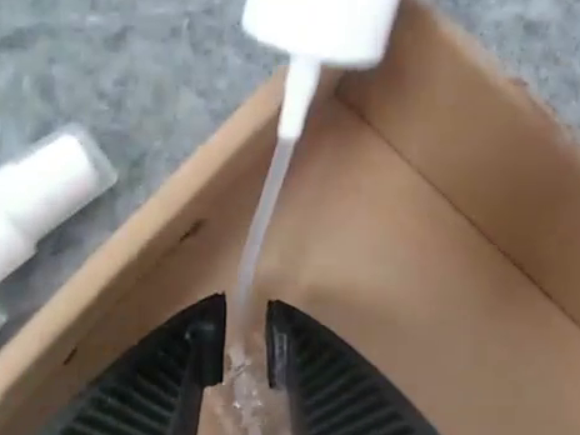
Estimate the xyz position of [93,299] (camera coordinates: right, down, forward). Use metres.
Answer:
(-0.045, 0.019, 0.130)

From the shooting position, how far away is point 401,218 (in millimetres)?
201

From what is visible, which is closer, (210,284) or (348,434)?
(348,434)

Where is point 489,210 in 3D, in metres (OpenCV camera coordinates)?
(0.069, -0.002, 0.197)

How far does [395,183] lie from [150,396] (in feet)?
0.423

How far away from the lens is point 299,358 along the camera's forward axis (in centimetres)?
11.4

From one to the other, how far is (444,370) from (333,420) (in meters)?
0.111

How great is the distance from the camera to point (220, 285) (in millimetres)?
181

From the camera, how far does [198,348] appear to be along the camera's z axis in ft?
0.379

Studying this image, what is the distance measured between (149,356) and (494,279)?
0.140 meters

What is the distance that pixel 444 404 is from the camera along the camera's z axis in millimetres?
193

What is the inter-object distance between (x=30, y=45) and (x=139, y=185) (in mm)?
55

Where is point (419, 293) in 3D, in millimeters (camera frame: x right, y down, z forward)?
(46, 27, 198)

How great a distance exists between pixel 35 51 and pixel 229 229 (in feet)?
0.271

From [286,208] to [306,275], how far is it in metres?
0.024

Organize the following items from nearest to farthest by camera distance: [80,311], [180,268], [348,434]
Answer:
[348,434] < [80,311] < [180,268]

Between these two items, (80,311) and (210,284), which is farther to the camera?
(210,284)

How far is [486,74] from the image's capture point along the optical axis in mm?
159

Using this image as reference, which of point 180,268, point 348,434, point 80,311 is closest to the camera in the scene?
point 348,434

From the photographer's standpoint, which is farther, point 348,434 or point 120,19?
point 120,19

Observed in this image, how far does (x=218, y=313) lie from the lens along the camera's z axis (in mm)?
127

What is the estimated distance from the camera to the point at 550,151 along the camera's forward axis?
0.540 ft

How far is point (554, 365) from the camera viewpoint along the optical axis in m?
0.204
